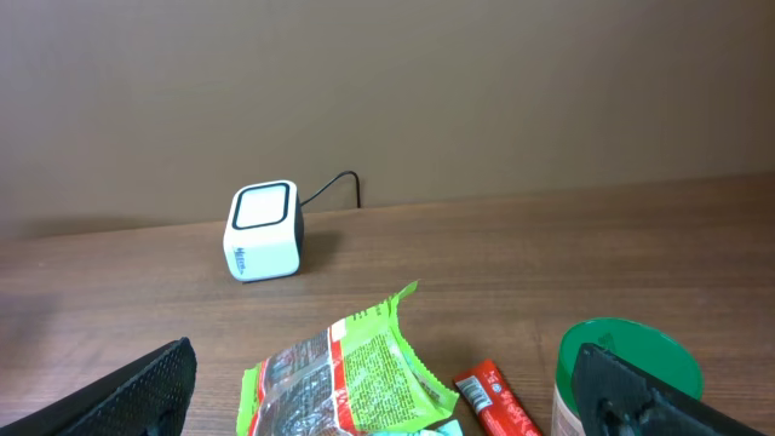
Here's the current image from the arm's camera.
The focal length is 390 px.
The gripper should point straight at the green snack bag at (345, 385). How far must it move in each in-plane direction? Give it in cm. 2.5 cm left; 13.2 cm down
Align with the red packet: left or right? Right
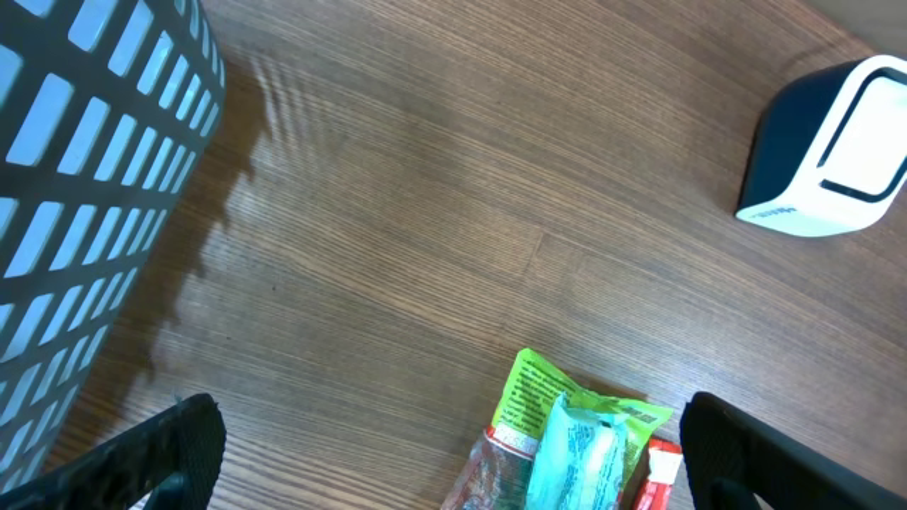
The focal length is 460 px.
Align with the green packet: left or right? Right
